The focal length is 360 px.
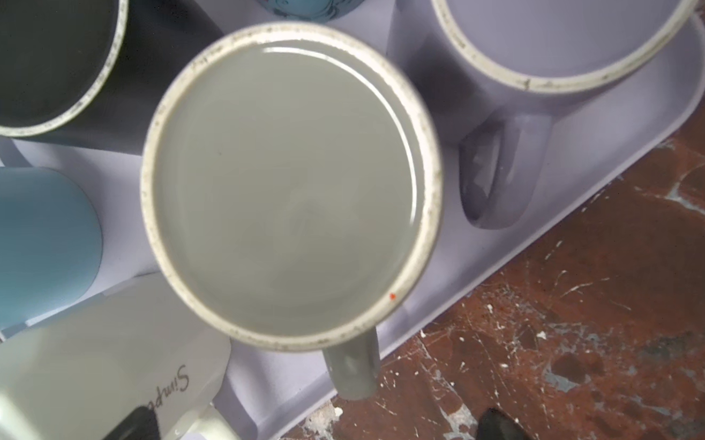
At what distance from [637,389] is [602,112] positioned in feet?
0.445

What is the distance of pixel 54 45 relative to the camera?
0.339 ft

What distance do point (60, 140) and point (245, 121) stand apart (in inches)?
3.09

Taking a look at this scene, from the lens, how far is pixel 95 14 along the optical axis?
10.1 cm

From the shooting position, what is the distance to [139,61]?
0.111 m

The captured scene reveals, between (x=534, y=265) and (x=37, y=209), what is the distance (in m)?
0.259

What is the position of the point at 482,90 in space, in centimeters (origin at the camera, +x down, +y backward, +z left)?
(-3.8, -11.9, -4.0)

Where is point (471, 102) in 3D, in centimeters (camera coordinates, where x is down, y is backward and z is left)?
(-3.8, -12.9, -4.0)

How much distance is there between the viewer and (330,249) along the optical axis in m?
0.092

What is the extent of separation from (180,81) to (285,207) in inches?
1.53

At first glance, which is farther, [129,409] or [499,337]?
[499,337]

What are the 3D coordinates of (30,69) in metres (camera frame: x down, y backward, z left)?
(-0.045, -0.104, 0.103)

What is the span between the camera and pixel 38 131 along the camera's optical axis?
0.338ft

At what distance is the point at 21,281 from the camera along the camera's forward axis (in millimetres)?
158

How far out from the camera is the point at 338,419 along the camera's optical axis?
21.4 centimetres

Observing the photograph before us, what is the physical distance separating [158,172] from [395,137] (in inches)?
2.35

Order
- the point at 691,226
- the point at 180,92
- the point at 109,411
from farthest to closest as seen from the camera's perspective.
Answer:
the point at 691,226 → the point at 109,411 → the point at 180,92

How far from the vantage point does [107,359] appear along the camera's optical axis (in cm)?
12.7

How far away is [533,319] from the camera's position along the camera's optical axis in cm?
20.6

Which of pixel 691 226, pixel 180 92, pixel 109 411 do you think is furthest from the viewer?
pixel 691 226

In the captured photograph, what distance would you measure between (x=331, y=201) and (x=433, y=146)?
2.7 centimetres

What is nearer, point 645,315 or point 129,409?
point 129,409

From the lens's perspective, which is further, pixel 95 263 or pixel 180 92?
pixel 95 263
